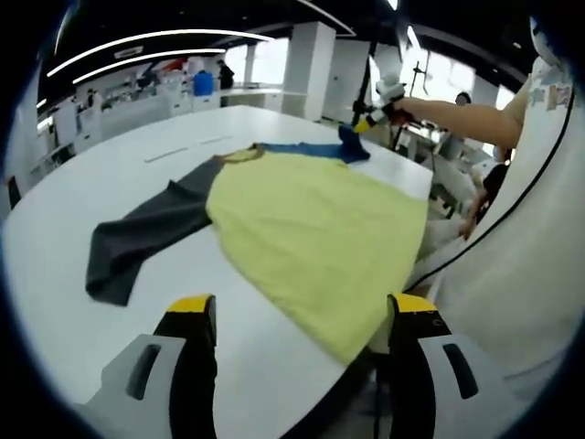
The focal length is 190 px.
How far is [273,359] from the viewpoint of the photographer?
0.131 metres

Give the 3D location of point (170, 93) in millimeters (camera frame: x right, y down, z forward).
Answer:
(-1506, -1413, 1547)

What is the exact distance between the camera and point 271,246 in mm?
229

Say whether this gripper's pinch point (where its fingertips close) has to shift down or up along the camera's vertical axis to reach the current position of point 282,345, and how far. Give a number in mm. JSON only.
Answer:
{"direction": "down", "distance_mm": 64}

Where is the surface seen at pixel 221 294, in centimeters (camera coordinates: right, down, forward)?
(-7.9, 7.9, 17.3)

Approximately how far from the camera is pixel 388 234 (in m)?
0.278

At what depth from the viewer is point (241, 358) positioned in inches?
5.01

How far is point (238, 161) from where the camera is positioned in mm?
399

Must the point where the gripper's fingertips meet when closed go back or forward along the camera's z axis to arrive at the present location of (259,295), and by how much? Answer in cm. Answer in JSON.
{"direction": "forward", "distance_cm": 5.6}

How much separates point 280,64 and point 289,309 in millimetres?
5664

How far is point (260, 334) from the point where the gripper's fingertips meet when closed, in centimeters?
7.0

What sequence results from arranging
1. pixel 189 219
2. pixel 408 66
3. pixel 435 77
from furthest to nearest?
1. pixel 408 66
2. pixel 435 77
3. pixel 189 219

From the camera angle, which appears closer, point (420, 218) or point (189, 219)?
point (189, 219)

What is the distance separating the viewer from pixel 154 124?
688mm

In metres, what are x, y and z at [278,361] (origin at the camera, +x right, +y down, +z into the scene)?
(-0.018, 0.125, 0.131)

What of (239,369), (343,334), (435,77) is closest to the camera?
(239,369)

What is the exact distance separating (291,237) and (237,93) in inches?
114.26

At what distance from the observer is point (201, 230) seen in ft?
0.774

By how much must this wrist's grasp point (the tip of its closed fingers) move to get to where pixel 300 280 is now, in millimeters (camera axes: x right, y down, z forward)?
(3, 18, 74)

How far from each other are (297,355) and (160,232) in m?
0.224

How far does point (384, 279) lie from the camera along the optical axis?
211 millimetres

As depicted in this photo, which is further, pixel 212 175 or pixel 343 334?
pixel 212 175

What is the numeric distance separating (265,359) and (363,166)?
0.476m

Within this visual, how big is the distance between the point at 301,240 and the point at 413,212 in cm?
24.4

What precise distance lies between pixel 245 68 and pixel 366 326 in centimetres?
660.1

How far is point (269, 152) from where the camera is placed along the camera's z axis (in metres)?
0.457

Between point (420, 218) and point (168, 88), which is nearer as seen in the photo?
point (420, 218)
